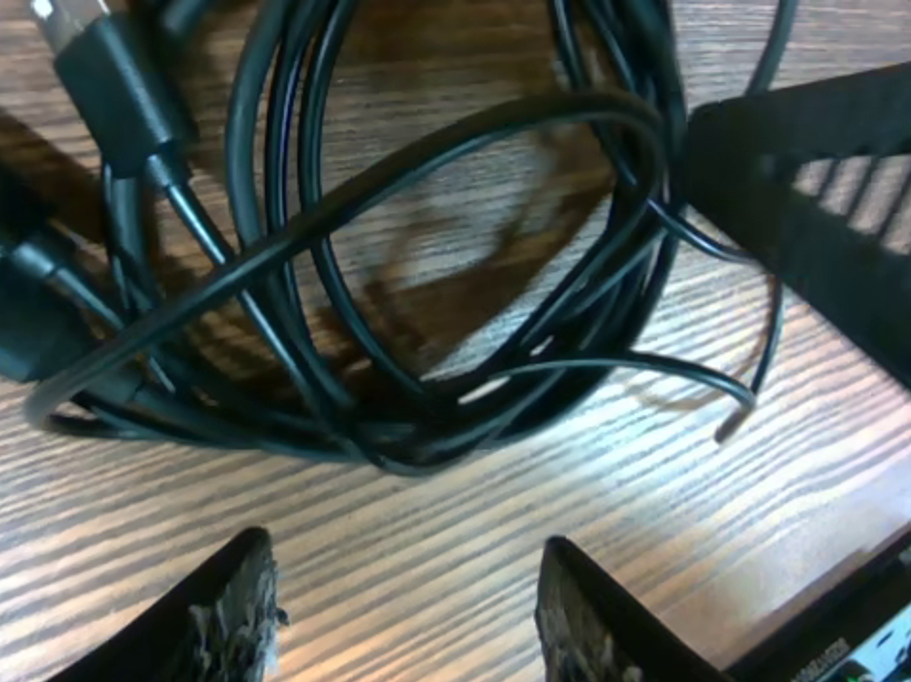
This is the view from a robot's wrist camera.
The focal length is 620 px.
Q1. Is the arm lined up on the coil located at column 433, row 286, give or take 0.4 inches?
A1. No.

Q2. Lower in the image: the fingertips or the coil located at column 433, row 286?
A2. The fingertips.

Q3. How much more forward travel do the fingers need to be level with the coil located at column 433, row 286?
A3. 0.052 metres.

